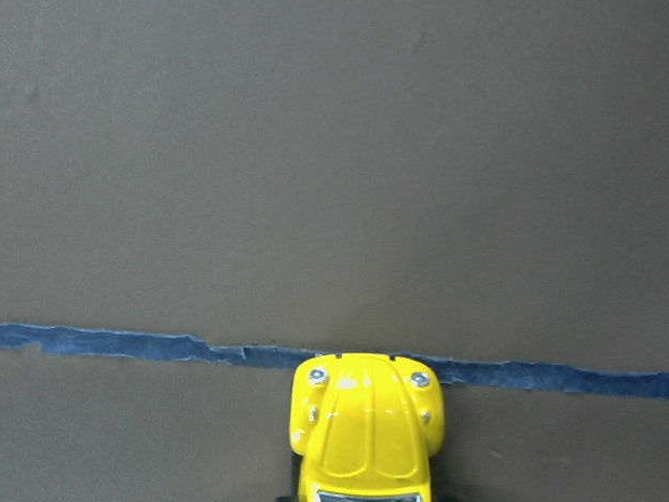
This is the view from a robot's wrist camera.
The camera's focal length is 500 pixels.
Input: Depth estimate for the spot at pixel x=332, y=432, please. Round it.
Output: roughly 14 centimetres
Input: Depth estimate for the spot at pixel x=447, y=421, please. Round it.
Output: roughly 17 centimetres
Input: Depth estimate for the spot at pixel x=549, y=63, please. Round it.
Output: roughly 17 centimetres
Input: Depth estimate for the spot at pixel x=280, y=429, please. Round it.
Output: roughly 17 centimetres
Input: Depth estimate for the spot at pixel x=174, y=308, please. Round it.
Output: roughly 17 centimetres
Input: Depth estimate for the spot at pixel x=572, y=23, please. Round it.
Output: roughly 17 centimetres
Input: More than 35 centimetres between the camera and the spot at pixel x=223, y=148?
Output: no
